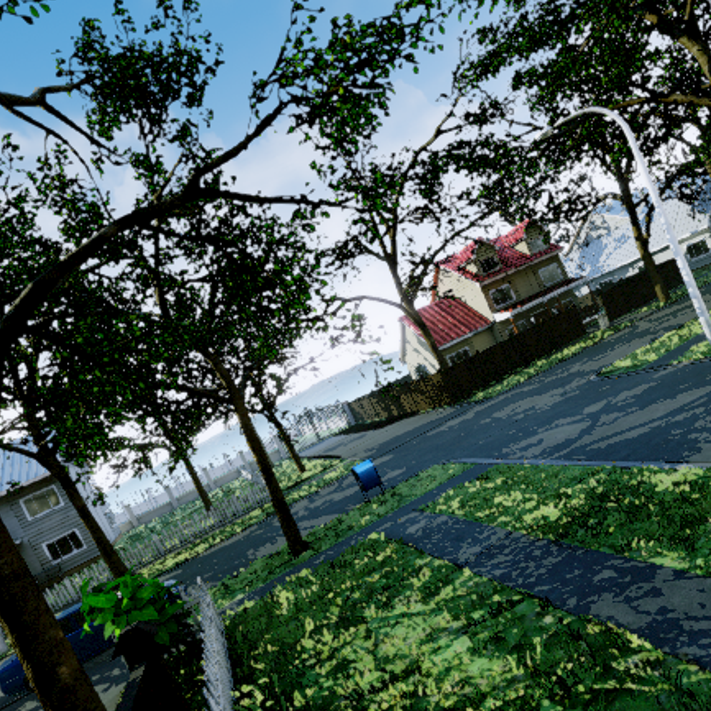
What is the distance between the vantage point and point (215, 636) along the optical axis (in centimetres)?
897

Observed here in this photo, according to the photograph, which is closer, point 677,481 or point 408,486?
point 677,481

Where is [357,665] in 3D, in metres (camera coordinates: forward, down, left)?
(6.91, 4.32, -0.04)

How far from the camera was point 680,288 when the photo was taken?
36.7 metres

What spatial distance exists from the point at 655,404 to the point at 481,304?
89.7 feet

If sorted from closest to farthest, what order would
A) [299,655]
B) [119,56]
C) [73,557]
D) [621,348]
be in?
[299,655] < [119,56] < [621,348] < [73,557]

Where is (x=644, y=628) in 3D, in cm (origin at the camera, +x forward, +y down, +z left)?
(514, 291, -309)

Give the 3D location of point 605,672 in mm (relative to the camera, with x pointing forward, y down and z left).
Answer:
(4771, 3154, -2487)

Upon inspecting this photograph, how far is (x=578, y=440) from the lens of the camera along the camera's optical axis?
13.0 m

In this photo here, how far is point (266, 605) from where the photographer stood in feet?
35.9

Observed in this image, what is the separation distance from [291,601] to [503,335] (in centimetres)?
3208

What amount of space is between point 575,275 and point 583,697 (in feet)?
183

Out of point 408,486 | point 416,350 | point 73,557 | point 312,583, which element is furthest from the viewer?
point 416,350

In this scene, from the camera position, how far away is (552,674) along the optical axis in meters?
4.93

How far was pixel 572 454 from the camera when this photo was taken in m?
12.3

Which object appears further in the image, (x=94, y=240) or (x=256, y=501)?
(x=256, y=501)

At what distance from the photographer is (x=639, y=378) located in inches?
653

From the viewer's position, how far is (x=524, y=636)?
5.93 metres

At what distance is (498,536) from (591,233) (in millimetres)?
52523

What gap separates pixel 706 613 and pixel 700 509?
2.35 m

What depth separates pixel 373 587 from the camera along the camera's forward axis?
951 centimetres

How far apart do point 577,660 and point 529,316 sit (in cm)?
3726
